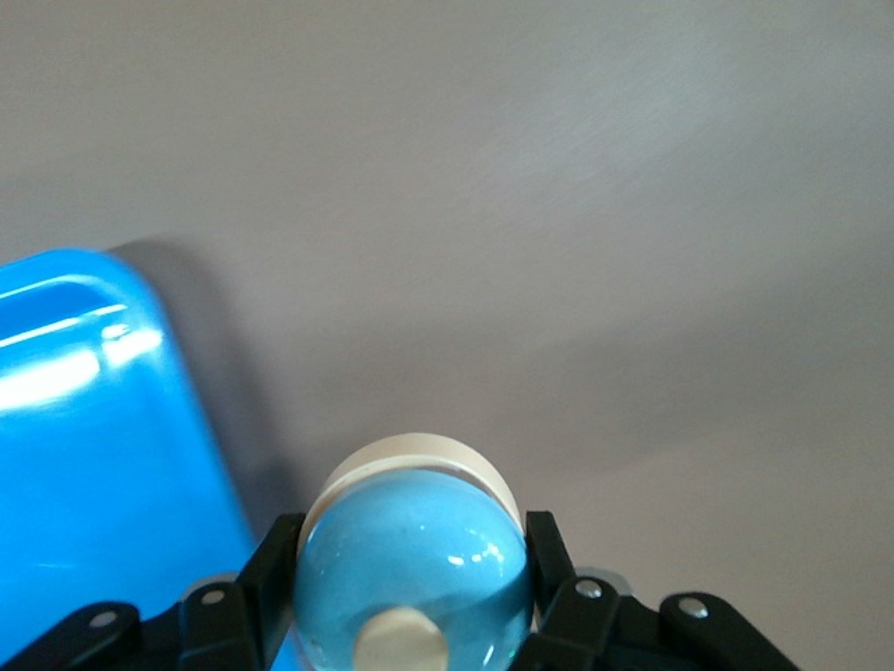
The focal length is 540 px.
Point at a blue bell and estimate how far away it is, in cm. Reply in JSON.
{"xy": [414, 571], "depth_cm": 11.3}
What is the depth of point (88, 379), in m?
0.25
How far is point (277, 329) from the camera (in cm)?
25.4
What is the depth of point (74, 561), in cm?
26.8
